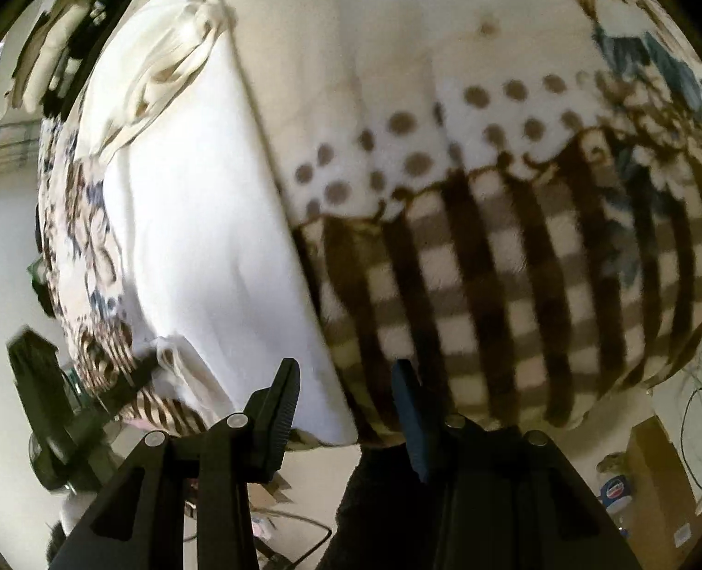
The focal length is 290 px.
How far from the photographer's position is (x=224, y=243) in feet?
0.552

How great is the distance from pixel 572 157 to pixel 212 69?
8.92 inches

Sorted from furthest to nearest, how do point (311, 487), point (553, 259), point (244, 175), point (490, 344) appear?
point (311, 487) → point (244, 175) → point (490, 344) → point (553, 259)

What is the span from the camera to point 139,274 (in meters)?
0.228

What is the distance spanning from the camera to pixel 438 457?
0.209 feet

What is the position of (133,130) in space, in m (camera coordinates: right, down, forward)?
(-0.199, -0.146, 0.177)

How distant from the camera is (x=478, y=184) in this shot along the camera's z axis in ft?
0.351

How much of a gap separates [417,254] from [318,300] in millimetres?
58

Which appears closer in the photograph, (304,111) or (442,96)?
(442,96)

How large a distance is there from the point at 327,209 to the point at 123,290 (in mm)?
283

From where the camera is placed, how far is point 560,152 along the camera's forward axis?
0.289ft

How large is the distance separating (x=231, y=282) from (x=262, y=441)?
0.122 m

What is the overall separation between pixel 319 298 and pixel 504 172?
0.111m

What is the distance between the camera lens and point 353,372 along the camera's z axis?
0.155 m

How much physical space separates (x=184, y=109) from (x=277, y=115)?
10.1 centimetres

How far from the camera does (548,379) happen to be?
0.112 metres

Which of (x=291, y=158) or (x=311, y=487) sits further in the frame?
(x=311, y=487)

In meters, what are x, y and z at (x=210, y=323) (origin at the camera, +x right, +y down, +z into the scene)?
(-0.103, 0.027, 0.190)

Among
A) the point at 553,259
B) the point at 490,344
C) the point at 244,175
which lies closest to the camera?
the point at 553,259

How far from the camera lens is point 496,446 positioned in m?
0.062

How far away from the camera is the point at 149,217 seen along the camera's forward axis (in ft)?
0.669

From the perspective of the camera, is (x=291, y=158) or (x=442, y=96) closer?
(x=442, y=96)

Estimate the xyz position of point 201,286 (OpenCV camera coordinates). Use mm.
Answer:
(-108, 0, 186)
